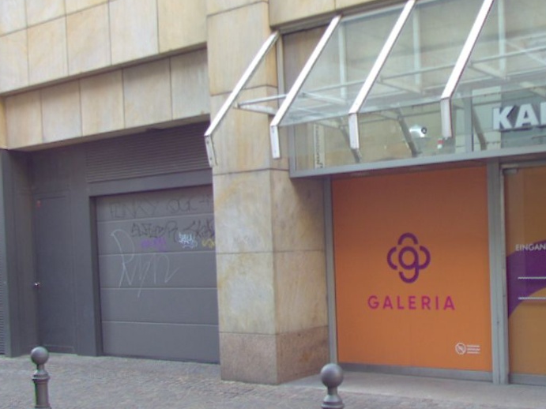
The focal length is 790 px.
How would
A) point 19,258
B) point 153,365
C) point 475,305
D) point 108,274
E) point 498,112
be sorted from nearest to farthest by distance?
point 498,112
point 475,305
point 153,365
point 108,274
point 19,258

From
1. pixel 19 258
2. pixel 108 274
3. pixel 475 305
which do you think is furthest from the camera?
pixel 19 258

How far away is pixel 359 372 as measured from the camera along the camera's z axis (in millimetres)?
9135

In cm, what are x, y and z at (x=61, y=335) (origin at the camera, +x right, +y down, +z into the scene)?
(-321, 194, 1200)

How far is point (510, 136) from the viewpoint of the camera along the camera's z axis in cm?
738

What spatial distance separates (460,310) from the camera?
27.5 feet

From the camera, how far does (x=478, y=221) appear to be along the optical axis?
8282 millimetres

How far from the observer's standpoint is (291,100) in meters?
8.87

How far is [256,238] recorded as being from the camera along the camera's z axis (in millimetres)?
8773

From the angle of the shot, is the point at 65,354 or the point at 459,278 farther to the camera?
the point at 65,354

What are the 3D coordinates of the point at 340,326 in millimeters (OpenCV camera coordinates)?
(811, 1417, 9313)

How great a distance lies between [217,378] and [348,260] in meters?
2.04

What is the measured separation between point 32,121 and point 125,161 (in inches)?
64.7

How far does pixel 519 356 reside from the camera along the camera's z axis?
794cm

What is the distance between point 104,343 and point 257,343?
3.62m

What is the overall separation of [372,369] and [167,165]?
3.81m

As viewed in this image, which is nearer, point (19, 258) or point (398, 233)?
point (398, 233)

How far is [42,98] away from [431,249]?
6203mm

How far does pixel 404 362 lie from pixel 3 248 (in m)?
6.56

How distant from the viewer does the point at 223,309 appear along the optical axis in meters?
10.2

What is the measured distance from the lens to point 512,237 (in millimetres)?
8010

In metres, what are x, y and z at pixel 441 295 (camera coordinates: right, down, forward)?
(1.84, 0.97, 8.51)

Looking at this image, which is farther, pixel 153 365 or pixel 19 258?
pixel 19 258
